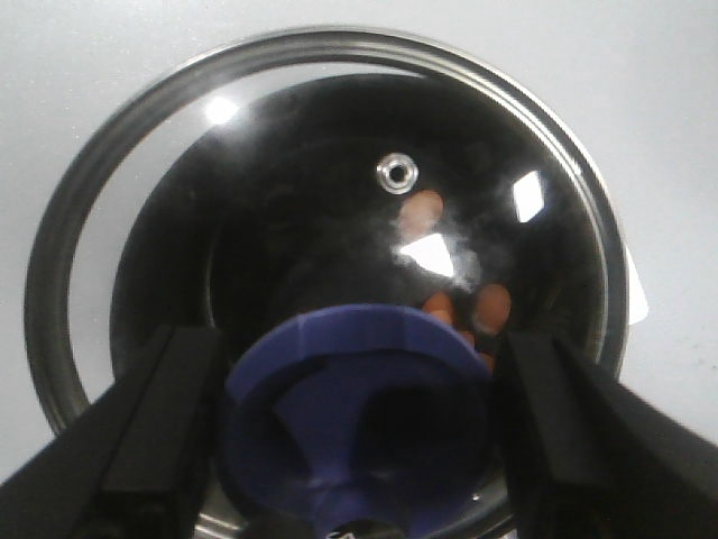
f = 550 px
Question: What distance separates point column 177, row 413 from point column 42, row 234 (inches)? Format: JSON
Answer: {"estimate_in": 3.8}

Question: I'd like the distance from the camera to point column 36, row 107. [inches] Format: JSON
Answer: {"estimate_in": 10.2}

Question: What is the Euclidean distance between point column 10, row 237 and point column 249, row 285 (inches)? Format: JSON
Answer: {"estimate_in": 4.5}

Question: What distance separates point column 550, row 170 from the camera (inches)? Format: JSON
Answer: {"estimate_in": 7.1}

